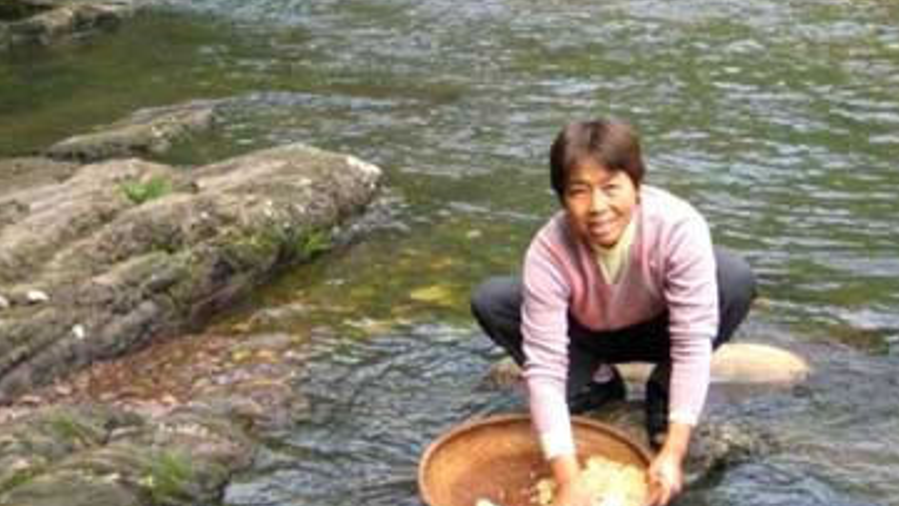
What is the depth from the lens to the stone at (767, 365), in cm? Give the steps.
Opposite edges: (711, 362), (809, 364)
Real size parallel to the image plane ≈ 32.1 cm
Apparent size = √((809 − 711)² + (364 − 362)²) = 98 px
Focal length ≈ 1400 px
Distance from the camera = focal length × real size / apparent size = 1400 × 32.1 / 98 = 458.6 cm
